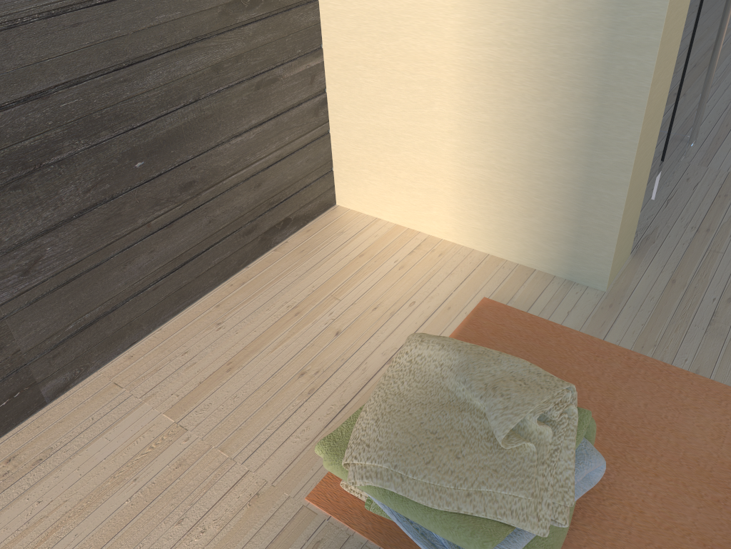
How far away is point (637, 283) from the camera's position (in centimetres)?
165

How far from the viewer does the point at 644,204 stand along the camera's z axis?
197 cm

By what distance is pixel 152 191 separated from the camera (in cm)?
145

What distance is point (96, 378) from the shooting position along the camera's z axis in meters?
1.46

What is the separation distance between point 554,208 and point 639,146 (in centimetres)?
26

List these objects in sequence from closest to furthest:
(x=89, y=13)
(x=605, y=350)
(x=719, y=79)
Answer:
1. (x=89, y=13)
2. (x=605, y=350)
3. (x=719, y=79)

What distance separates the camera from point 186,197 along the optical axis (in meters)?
1.54

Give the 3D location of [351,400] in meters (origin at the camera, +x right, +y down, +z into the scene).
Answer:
(-0.03, 0.27, 1.37)

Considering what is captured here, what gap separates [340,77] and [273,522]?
1.20 meters

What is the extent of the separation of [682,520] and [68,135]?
4.39 ft

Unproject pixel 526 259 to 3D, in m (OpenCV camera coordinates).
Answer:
(0.44, -0.04, 1.72)

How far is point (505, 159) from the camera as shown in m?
1.61

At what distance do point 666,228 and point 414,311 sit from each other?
32.7 inches

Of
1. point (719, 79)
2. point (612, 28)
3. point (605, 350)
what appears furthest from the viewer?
point (719, 79)

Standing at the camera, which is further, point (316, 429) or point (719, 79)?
point (719, 79)

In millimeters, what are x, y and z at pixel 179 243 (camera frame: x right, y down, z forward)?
(-460, -77, 1565)

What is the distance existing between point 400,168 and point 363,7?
0.44 m

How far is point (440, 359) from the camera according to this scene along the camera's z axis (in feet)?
3.96

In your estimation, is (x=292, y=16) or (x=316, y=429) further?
(x=292, y=16)

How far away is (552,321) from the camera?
5.07 ft

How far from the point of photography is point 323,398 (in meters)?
1.38

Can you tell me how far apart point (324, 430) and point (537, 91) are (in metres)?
0.90

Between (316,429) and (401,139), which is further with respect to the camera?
(401,139)
